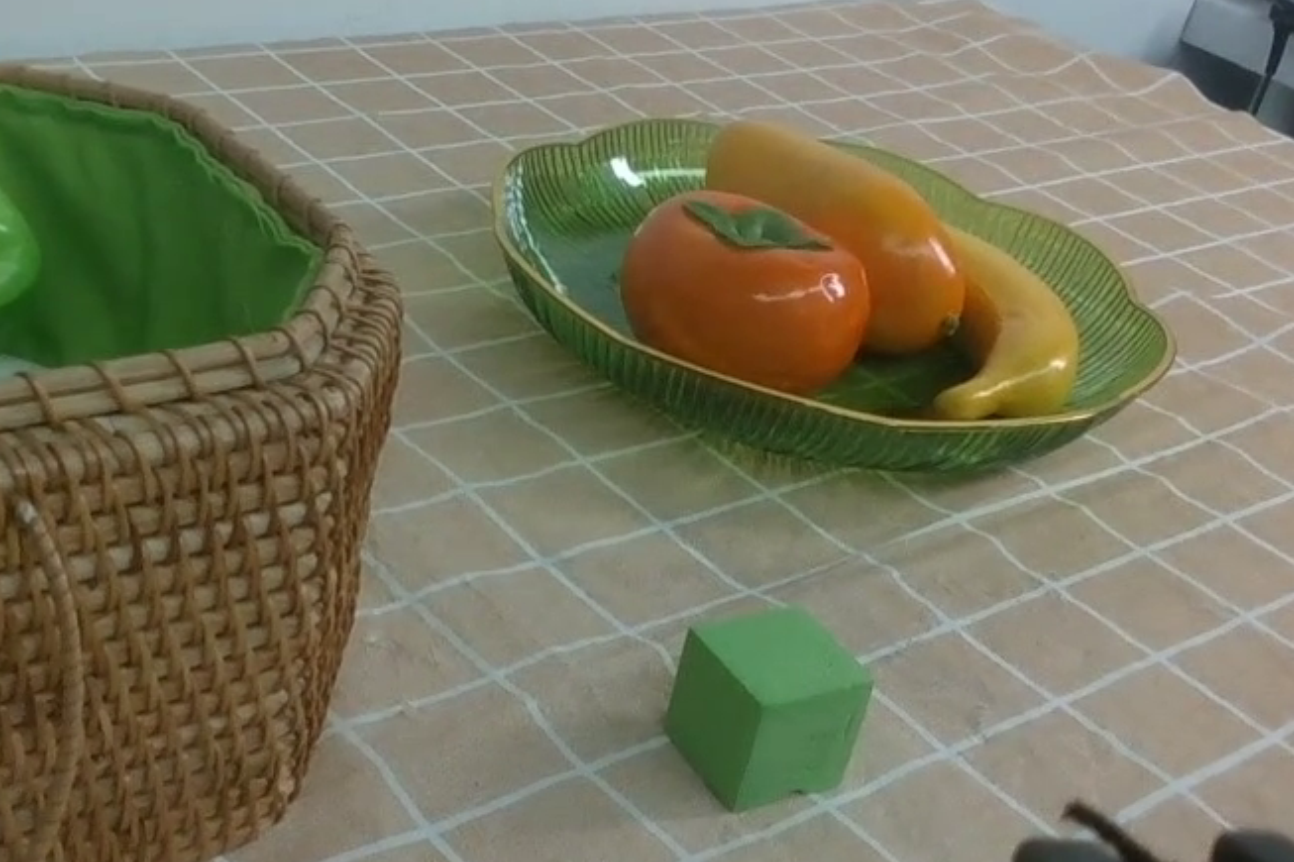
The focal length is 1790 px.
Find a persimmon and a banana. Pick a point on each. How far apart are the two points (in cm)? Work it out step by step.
Persimmon: pixel (740, 286), depth ≈ 61.4 cm
Banana: pixel (1013, 329), depth ≈ 64.1 cm
Gap in the image plane ≈ 10.2 cm
Depth gap = 64.1 − 61.4 = 2.7 cm
Distance = √(gap in the image plane² + depth gap²) = √(10.2² + 2.7²) = 10.6 cm
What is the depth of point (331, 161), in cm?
79.7
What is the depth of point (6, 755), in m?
0.35
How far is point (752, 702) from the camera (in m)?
0.45
